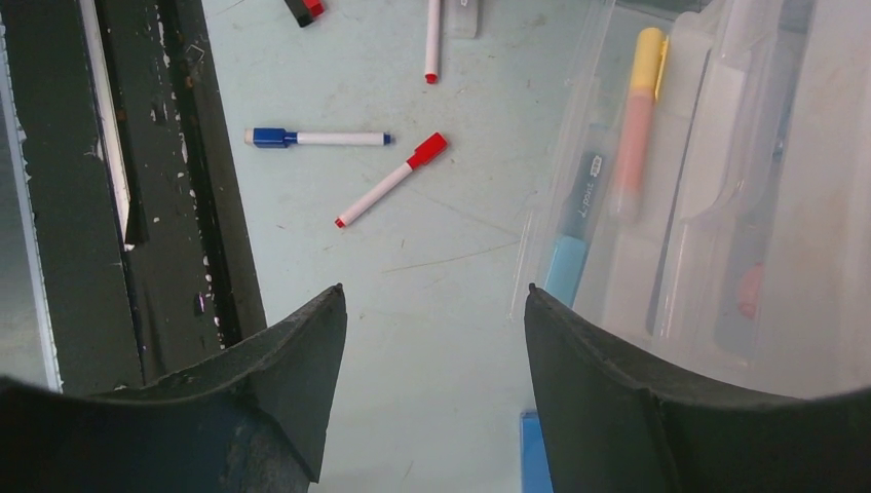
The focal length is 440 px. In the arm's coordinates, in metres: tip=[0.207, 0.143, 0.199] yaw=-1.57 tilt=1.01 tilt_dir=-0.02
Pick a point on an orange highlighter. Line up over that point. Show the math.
Orange highlighter: at (651, 48)
Going straight down, the gripper lands at: (427, 298)
Offset right in the picture: about 0.132 m
Offset up in the picture: about 0.146 m
Picture right, in the arm's axes = (cos(yaw), sin(yaw)) = (cos(-1.57), sin(-1.57)) = (0.001, -1.000)
Picture up, in the arm's axes = (-sin(yaw), cos(yaw)) = (1.000, 0.001)
Move = offset right * picture right + offset up * picture up = 0.132 * (0.001, -1.000) + 0.146 * (1.000, 0.001) = (0.146, -0.132) m
Target = tip + move = (0.207, 0.143) + (0.146, -0.132) = (0.353, 0.011) m
Length of the move = sqrt(0.146^2 + (-0.132)^2) = 0.197 m
Lined up before moving (within 0.02 m)? 0.197 >= 0.02, so no
